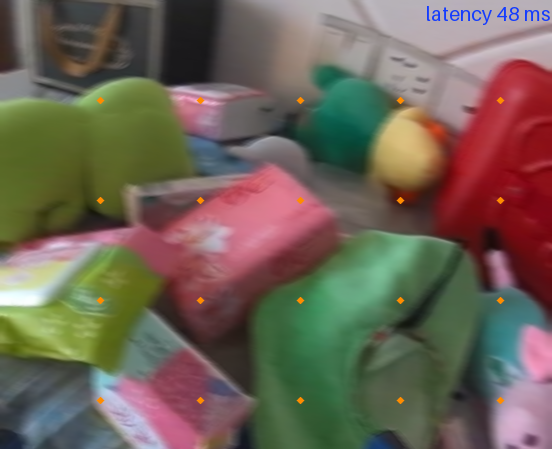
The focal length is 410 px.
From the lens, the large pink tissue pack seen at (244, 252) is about 245mm away.
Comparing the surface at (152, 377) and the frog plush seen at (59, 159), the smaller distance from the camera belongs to the surface at (152, 377).
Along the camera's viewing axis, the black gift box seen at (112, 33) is 450mm out.
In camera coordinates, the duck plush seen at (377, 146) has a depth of 440mm.
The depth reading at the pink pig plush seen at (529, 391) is 220mm.
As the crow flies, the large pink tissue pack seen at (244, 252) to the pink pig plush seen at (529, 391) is 212mm.
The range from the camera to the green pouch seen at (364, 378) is 227mm.
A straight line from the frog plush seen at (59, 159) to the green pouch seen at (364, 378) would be 254mm long.
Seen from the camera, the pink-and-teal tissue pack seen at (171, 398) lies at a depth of 169mm.
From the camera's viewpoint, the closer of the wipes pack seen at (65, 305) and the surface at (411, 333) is the wipes pack seen at (65, 305).
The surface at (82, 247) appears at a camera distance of 223mm.
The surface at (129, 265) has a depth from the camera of 212mm.
